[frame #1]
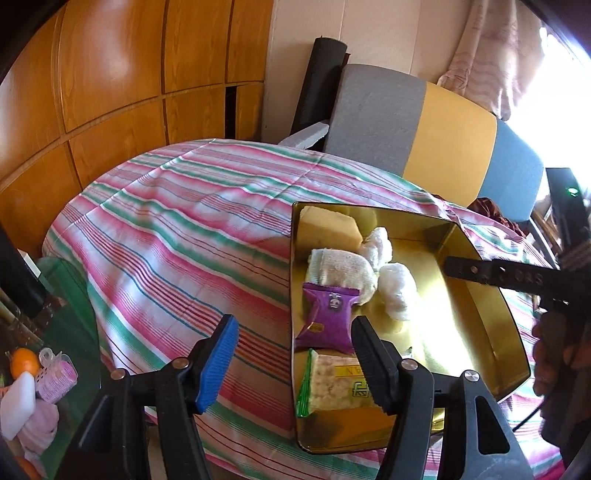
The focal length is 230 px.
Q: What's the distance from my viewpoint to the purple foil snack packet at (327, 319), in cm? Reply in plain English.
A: 19.4 cm or so.
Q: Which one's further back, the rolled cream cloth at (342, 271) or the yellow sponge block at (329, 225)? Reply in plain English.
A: The farther one is the yellow sponge block.
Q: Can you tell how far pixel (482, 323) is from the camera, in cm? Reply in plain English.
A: I'd estimate 22.9 cm.
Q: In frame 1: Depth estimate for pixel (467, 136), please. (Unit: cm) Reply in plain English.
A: 65.3 cm, roughly.
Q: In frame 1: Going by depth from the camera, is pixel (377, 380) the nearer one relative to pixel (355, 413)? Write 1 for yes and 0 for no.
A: 1
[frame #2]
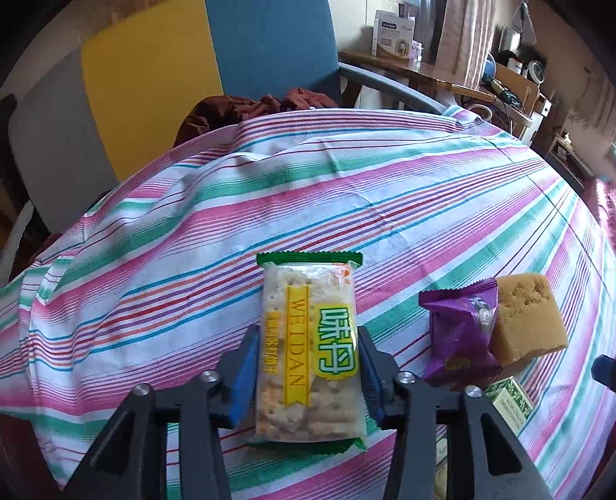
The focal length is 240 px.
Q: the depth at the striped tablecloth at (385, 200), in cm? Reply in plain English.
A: Roughly 18.0 cm.
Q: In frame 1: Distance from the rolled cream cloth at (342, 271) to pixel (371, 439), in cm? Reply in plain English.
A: I get 16.7 cm.
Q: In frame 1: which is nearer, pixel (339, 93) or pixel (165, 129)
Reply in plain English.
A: The closer one is pixel (165, 129).
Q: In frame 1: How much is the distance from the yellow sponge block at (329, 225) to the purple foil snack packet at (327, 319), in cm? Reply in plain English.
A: The distance is about 11.5 cm.
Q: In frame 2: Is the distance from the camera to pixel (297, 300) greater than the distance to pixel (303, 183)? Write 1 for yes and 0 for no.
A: 0
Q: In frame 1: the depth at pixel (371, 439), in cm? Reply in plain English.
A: It's roughly 14.2 cm from the lens.
